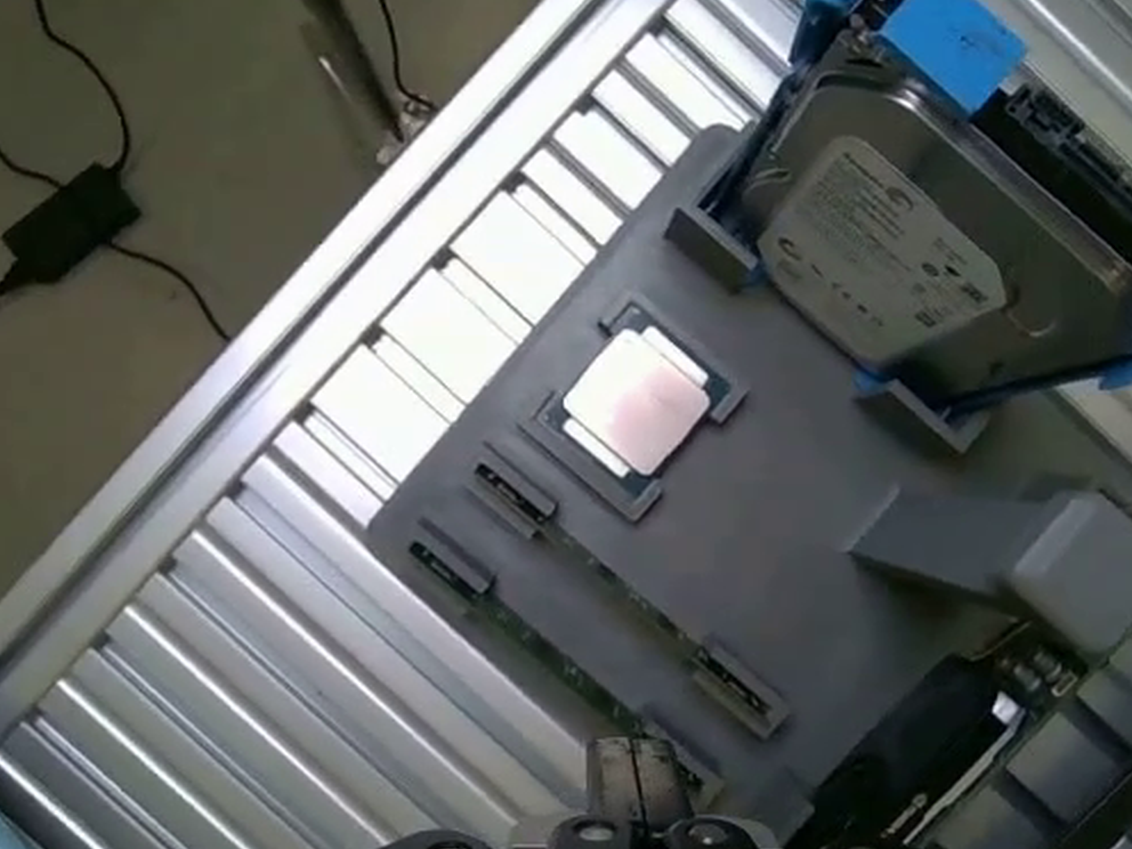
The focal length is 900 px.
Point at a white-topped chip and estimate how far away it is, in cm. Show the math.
Location: (637, 402)
Endpoints: (603, 443), (680, 350)
Apparent size = sqrt((680 - 603)**2 + (443 - 350)**2) = 121 px
Physical size ~ 4.4 cm
Distance from the camera = focal length * physical size / apparent size = 900 * 4.4 / 121 = 32.7 cm
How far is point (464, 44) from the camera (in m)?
1.19
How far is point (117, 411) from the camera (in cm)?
122.9
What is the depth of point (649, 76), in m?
0.34
